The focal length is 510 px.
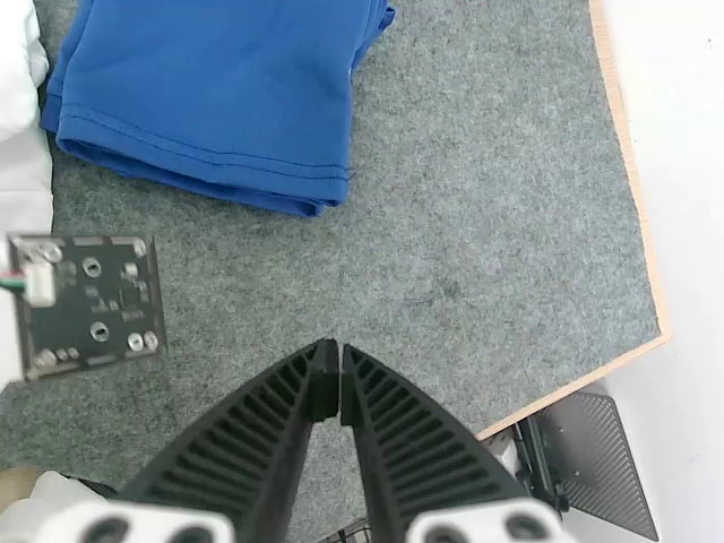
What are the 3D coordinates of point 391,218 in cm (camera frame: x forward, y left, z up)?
(32.7, -2.1, 3.1)

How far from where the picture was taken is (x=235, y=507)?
81 millimetres

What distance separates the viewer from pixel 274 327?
0.29 metres

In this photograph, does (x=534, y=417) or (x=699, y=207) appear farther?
(x=534, y=417)

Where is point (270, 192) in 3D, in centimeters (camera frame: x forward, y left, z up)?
(26.8, 4.5, 3.9)

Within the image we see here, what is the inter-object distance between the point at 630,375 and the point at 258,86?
712 mm

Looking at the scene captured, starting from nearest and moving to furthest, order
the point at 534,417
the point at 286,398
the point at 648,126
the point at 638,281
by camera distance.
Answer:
the point at 286,398, the point at 638,281, the point at 648,126, the point at 534,417

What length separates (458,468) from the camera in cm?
9.0

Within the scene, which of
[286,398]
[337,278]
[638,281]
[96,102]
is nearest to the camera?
[286,398]

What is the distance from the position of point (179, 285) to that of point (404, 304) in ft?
0.45

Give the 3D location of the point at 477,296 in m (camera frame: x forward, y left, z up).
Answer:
(0.353, -0.082, -0.021)

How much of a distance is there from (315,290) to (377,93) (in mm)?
131

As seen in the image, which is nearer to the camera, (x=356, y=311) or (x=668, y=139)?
(x=356, y=311)

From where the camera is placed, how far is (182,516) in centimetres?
7.3

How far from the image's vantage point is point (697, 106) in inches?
18.46

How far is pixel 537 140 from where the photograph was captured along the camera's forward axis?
378mm

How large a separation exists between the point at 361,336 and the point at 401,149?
12.2cm

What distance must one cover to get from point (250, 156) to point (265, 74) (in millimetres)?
44

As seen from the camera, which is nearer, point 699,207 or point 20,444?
point 20,444

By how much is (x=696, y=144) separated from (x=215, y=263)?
47.9 centimetres

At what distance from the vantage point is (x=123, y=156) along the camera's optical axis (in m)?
0.25

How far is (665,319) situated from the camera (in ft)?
1.40

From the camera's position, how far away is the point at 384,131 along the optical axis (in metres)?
0.33
